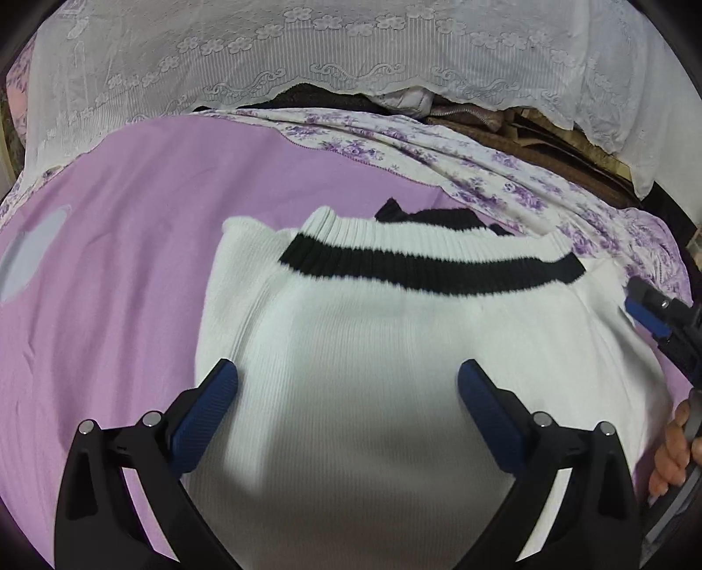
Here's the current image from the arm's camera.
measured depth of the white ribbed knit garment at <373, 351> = 0.126m
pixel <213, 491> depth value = 0.080m
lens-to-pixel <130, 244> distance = 0.165m
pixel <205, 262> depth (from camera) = 0.165m
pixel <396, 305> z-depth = 0.144m
